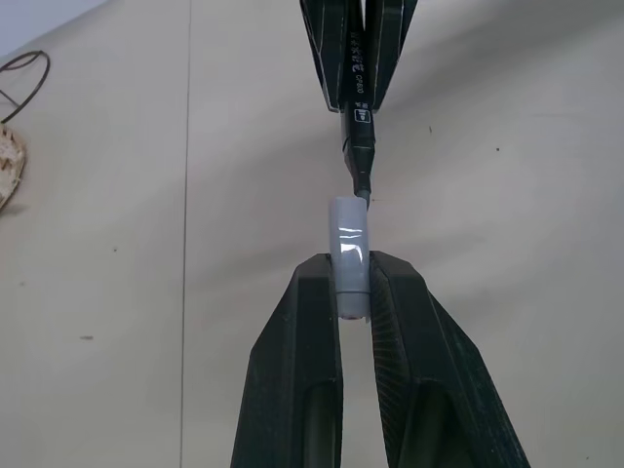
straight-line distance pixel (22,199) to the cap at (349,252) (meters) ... 0.414
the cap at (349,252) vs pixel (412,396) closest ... pixel (412,396)
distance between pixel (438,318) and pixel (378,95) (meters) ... 0.076
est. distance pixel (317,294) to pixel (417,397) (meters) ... 0.026
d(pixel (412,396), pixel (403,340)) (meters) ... 0.009
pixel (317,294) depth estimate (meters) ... 0.077
